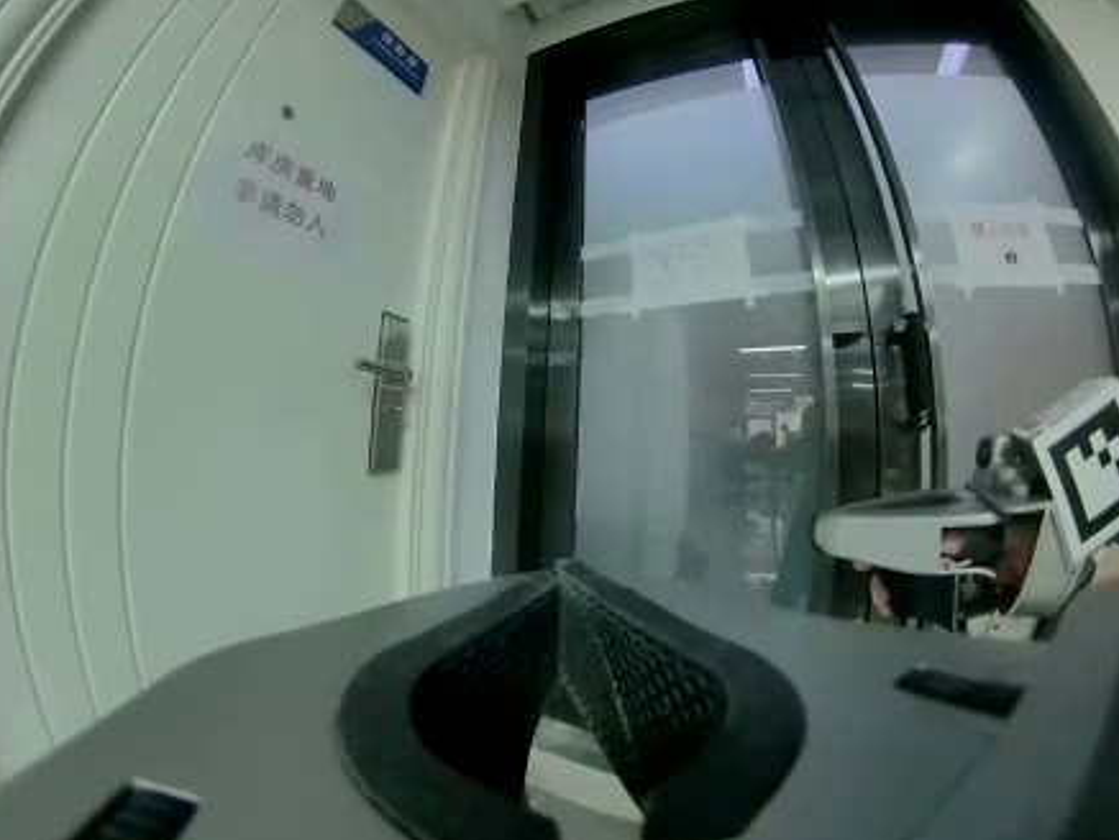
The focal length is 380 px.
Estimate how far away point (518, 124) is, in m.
1.187
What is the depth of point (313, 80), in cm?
58.0
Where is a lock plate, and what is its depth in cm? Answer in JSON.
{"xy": [385, 390], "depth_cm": 76.7}
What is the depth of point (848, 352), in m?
0.789
